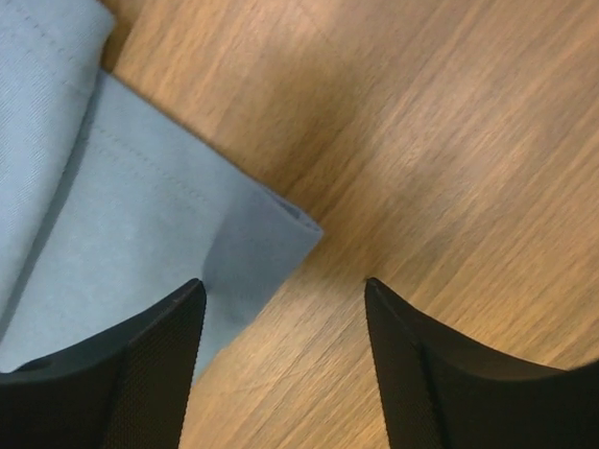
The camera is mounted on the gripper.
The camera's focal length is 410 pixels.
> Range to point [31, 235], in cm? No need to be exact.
15 cm
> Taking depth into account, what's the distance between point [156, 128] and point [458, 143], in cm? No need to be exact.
10 cm
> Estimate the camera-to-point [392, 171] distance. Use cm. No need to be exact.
14 cm
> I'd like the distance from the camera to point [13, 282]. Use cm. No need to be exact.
16 cm
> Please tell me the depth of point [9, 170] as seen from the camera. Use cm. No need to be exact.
14 cm
